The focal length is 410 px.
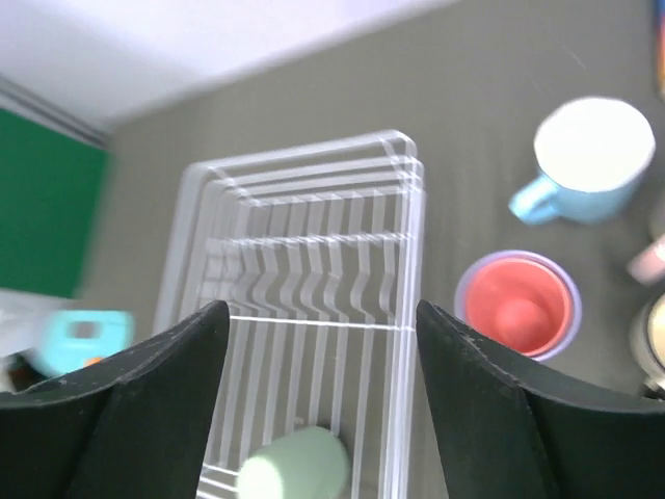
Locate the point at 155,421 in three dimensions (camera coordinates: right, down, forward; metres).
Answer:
(-0.037, 0.035, 0.085)

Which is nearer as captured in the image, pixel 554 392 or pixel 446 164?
pixel 554 392

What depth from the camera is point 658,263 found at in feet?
1.015

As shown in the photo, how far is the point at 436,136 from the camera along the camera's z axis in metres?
0.521

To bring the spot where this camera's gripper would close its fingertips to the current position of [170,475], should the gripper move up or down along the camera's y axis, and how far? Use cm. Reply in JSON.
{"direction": "down", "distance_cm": 3.2}

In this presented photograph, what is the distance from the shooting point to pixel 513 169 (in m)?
0.465

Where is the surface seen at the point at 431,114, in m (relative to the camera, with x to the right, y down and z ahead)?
(0.131, -0.181, 0.533)

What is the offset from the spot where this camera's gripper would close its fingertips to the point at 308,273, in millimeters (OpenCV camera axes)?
(-29, 8, 400)

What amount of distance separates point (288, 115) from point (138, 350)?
60.8 centimetres

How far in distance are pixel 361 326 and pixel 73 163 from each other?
674 millimetres

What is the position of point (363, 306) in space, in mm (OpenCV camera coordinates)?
(38, 65, 499)

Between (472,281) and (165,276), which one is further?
(165,276)

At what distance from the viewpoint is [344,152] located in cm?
57.7

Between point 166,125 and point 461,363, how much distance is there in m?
0.832

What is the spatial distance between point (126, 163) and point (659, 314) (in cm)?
87.7

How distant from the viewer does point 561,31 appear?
48.5 centimetres

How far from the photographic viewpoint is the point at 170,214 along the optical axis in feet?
2.345

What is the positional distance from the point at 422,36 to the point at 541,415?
619mm

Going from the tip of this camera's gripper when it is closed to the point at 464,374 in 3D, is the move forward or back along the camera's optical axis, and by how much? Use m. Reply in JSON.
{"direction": "back", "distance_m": 0.051}

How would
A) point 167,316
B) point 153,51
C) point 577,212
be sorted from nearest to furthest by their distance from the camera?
point 577,212 < point 167,316 < point 153,51

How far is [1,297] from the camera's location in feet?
2.482

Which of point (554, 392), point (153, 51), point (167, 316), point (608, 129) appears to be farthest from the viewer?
point (153, 51)

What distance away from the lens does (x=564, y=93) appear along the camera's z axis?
1.518 feet

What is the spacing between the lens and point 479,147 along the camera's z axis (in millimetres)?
491

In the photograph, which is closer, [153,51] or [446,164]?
[446,164]

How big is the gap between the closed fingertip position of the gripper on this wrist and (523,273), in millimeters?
255

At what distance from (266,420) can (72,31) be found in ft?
2.272
